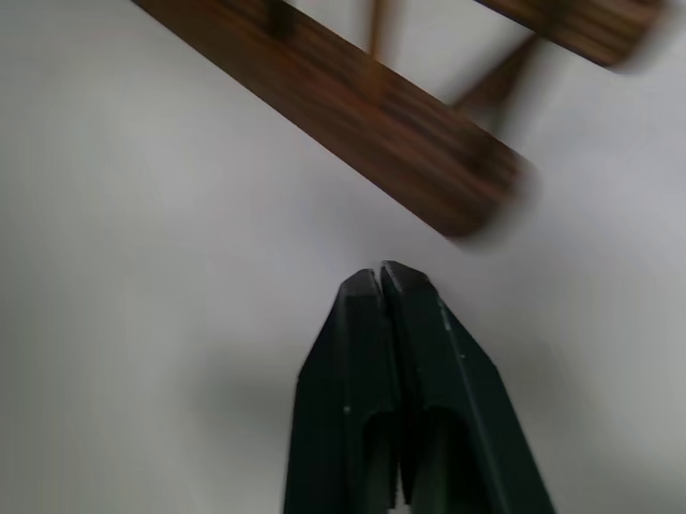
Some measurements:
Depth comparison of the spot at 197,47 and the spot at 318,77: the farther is the spot at 197,47.
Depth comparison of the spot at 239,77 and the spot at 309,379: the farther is the spot at 239,77.
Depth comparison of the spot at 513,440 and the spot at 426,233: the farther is the spot at 426,233.
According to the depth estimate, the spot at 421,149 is 13 centimeters from the camera.
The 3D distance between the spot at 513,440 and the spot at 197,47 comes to 17 centimeters.
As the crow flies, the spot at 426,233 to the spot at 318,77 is 6 centimeters.
